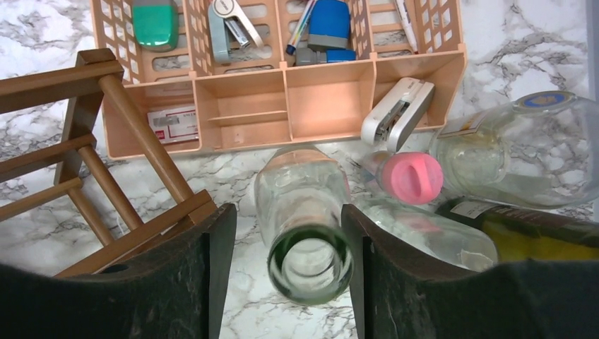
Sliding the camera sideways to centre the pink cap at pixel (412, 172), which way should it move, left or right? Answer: right
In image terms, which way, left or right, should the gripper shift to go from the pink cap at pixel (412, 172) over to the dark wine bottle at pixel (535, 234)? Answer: right
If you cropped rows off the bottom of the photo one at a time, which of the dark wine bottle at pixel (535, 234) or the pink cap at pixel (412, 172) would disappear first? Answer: the dark wine bottle
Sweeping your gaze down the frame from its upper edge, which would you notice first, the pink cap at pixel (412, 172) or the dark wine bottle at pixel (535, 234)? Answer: the pink cap
